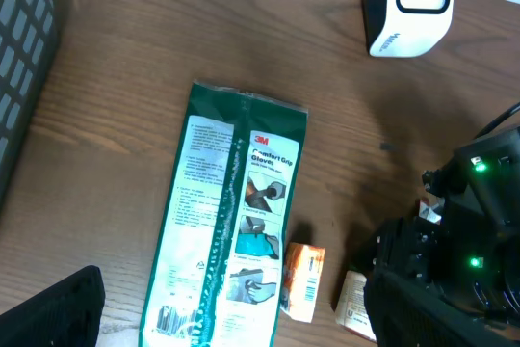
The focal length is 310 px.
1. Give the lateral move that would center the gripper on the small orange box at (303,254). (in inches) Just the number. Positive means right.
2.9
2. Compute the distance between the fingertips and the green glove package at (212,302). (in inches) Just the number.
9.3
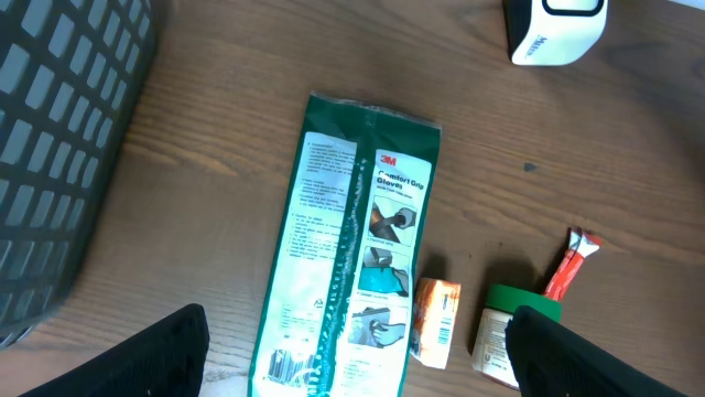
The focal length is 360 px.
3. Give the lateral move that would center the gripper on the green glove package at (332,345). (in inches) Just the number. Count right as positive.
-0.8
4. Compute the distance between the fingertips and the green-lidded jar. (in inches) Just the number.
11.8
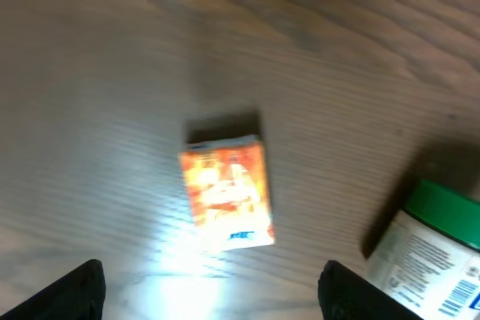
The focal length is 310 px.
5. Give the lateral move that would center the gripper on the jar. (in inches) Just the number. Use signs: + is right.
5.5
